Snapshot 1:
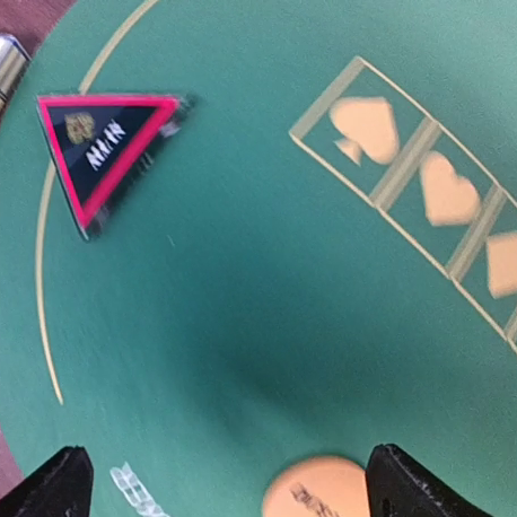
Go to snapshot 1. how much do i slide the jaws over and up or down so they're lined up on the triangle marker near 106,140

4.6 centimeters left / 7.7 centimeters up

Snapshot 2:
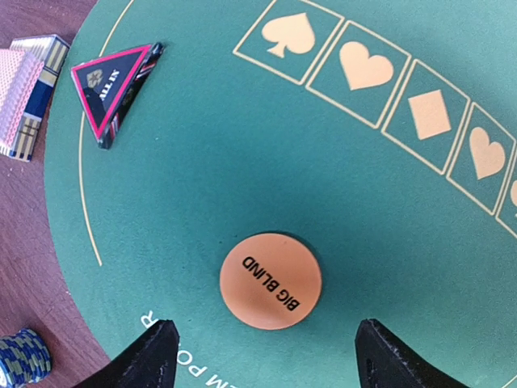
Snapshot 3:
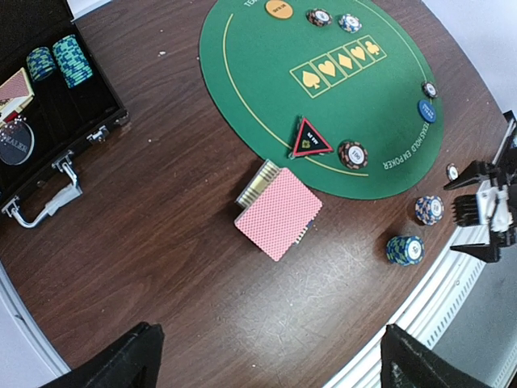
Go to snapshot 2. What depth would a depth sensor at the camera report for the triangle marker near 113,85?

13.1 centimeters

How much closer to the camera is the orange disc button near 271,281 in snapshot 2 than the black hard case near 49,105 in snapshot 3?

14.2 centimeters

